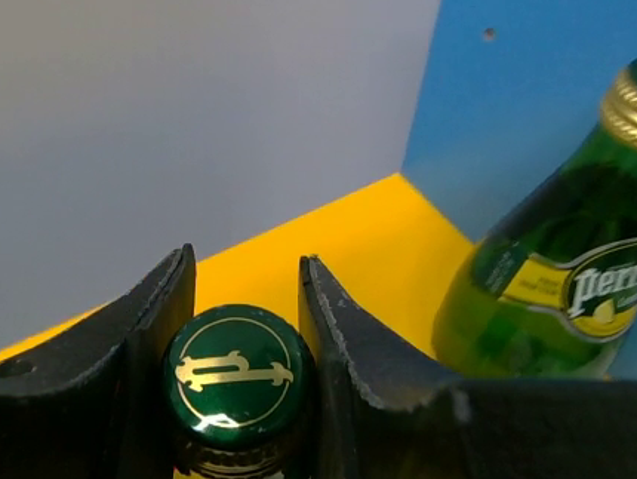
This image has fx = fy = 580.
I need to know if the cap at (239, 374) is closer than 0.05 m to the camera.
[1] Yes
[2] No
2
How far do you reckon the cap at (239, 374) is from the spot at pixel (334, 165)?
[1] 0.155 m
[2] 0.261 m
2
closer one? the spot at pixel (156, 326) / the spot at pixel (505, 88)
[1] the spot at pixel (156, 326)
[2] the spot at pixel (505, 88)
1
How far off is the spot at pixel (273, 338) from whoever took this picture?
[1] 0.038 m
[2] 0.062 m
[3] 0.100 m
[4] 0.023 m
3
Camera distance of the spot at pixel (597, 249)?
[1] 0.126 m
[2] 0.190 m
2
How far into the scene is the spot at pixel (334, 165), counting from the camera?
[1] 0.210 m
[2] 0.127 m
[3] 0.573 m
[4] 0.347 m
4
